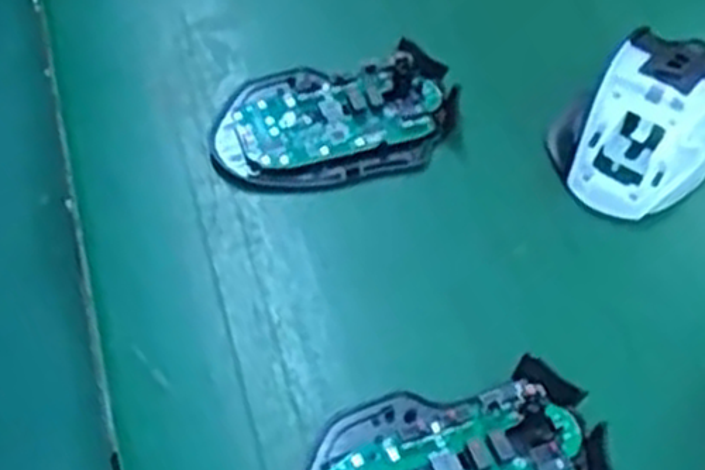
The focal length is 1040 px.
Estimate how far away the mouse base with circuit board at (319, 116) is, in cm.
48.0
